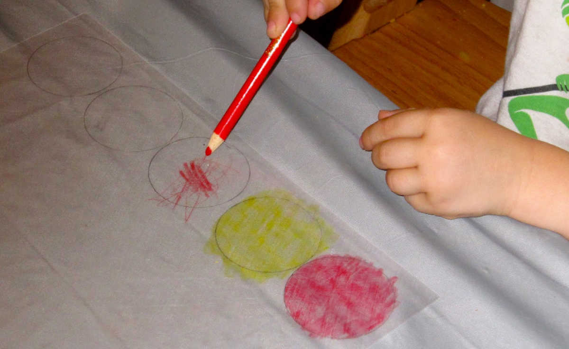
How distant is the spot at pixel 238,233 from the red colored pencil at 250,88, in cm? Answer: Looks like 8.2 centimeters.
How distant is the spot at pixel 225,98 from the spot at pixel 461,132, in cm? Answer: Looks like 12.8 centimeters.
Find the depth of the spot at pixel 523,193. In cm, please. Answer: Depth: 44.8 centimeters.
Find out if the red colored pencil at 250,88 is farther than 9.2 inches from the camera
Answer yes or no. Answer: Yes.
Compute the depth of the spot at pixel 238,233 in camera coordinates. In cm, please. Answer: About 41.5 centimeters.
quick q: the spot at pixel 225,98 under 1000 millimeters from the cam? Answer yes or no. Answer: Yes.
